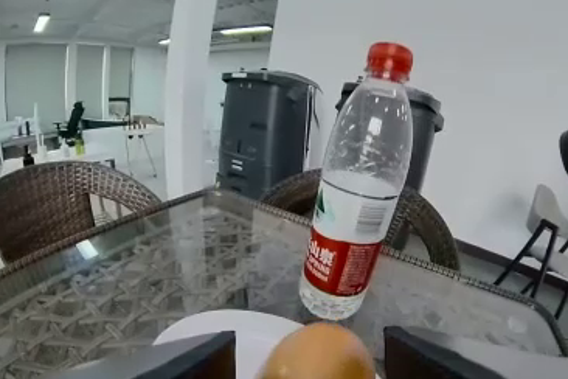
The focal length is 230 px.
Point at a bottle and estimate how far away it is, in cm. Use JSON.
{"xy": [353, 210], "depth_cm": 16.1}
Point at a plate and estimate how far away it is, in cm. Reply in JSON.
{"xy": [267, 333], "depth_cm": 17.4}
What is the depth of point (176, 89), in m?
1.397
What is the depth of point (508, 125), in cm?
138.1
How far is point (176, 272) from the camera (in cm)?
23.8
